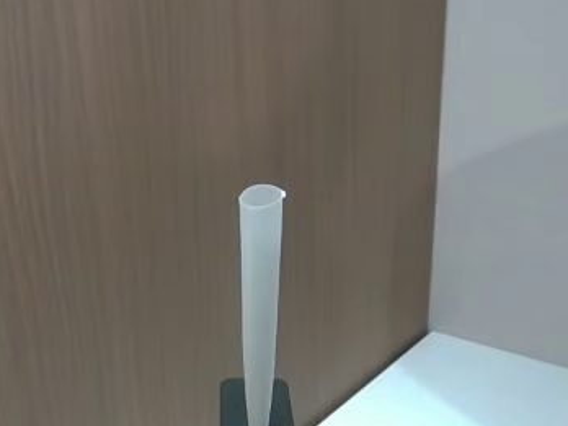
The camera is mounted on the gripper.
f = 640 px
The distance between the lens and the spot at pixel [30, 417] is 33.7 centimeters.
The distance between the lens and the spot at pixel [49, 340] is 34.1 centimeters.
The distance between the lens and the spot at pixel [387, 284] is 67.3 centimeters.
